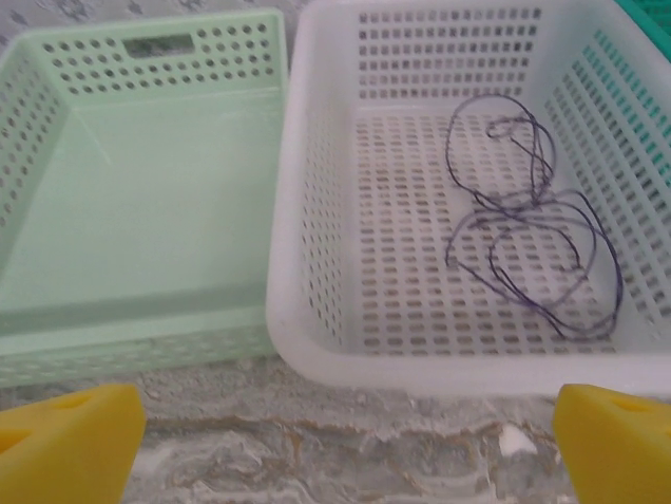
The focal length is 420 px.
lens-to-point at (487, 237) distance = 328 mm
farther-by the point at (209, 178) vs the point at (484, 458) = 138 mm
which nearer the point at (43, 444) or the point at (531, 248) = The point at (43, 444)
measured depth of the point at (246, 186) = 374 mm
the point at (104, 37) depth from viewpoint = 401 mm
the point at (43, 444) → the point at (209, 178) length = 338 mm
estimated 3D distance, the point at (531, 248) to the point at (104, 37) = 437 mm
